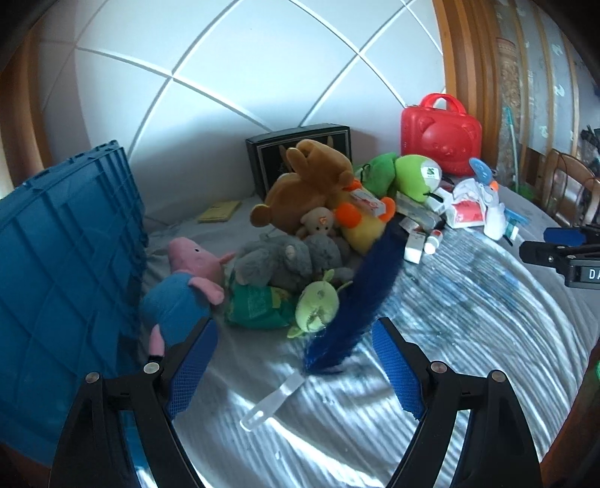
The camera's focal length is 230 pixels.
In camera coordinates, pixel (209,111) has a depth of 0.528 m.
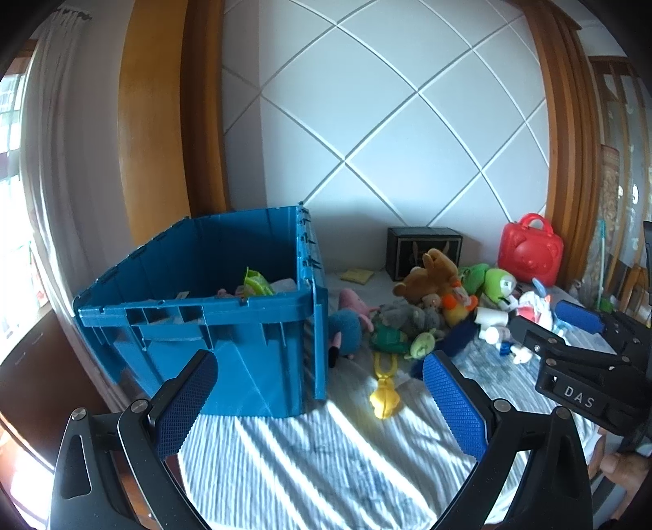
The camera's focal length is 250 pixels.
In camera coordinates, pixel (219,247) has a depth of 0.808 m.
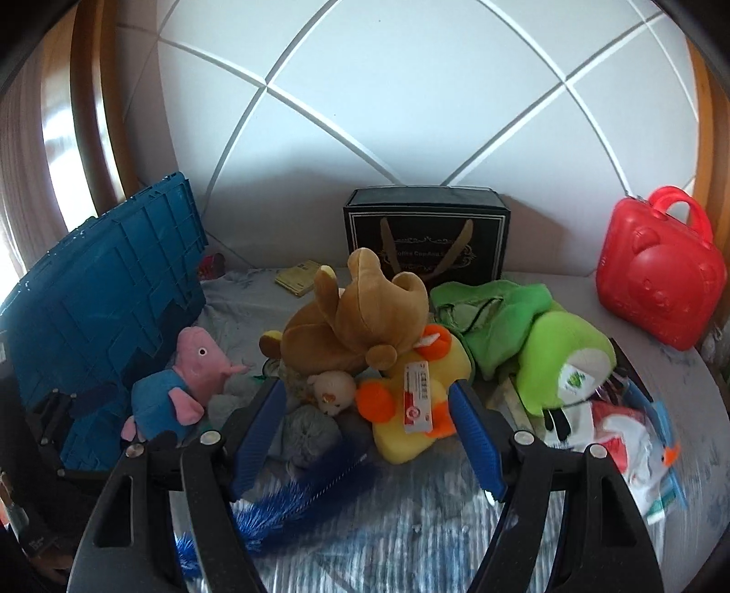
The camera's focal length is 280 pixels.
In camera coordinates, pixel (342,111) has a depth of 0.441 m.
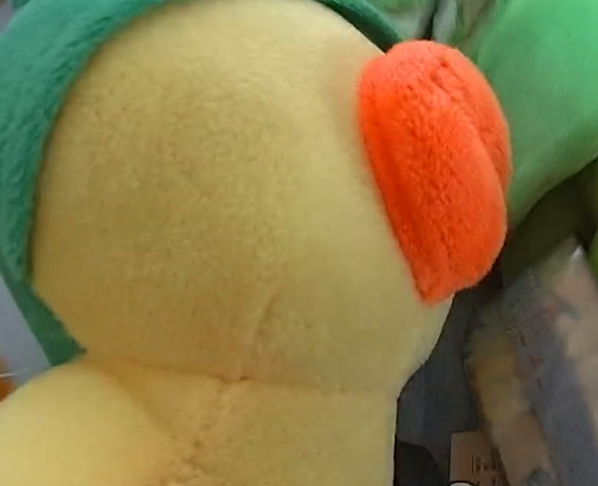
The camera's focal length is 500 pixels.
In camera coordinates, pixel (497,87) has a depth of 0.136 m.
